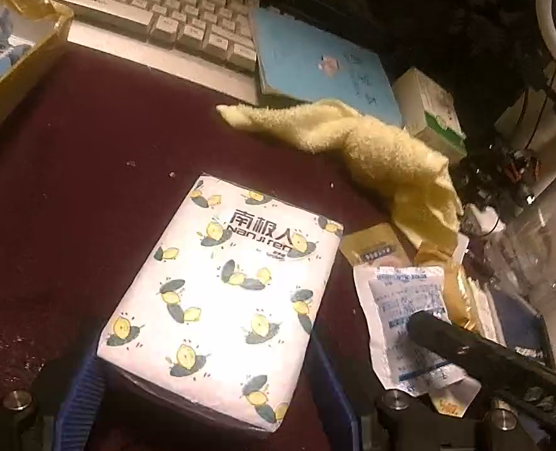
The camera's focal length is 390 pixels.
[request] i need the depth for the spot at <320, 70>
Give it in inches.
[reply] 14.1 in
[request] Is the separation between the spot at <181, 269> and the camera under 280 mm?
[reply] yep
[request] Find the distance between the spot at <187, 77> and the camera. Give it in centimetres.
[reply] 29.8 cm
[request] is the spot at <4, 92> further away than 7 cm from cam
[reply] yep
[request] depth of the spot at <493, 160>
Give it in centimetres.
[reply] 41.3 cm
